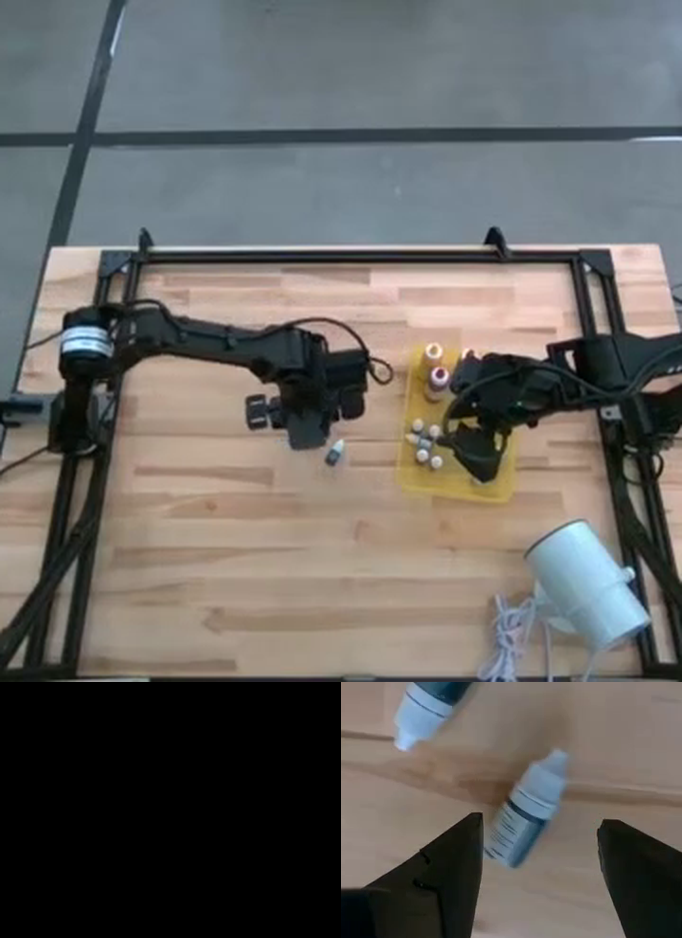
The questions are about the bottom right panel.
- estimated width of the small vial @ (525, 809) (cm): 1.8
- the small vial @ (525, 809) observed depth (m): 0.115
